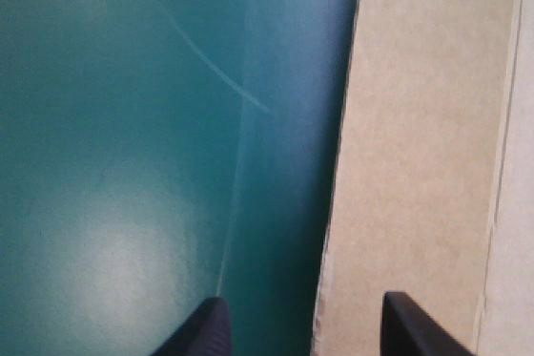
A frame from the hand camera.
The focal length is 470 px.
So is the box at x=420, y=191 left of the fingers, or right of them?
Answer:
right
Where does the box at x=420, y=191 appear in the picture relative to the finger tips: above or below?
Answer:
above
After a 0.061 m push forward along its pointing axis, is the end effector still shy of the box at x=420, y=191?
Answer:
yes
